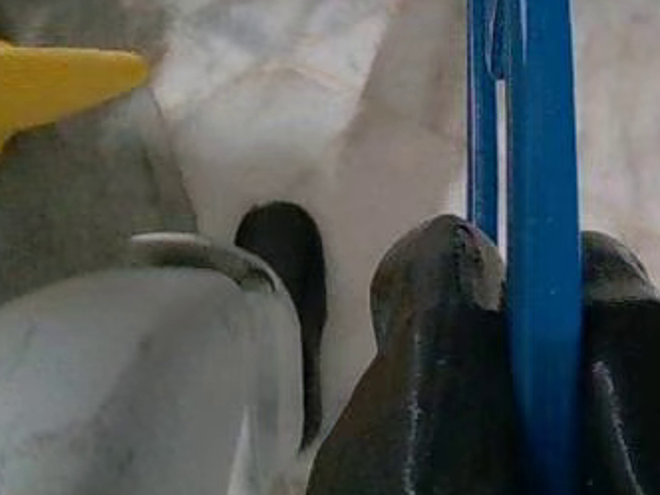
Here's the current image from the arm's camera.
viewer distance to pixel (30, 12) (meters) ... 0.65
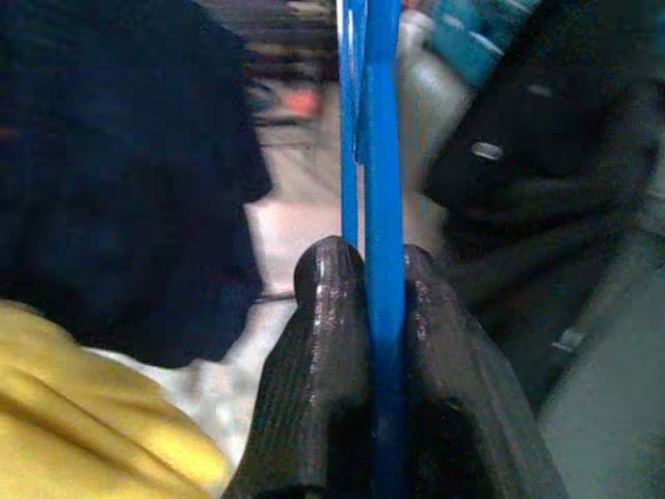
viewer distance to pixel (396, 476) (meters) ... 0.06
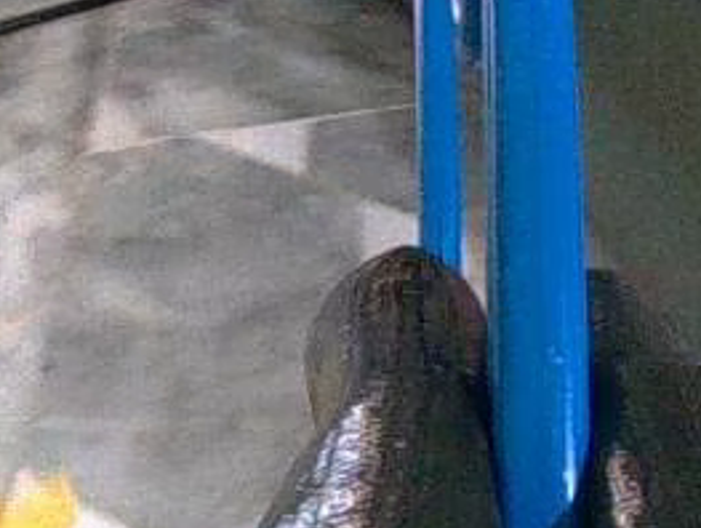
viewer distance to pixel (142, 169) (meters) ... 1.20
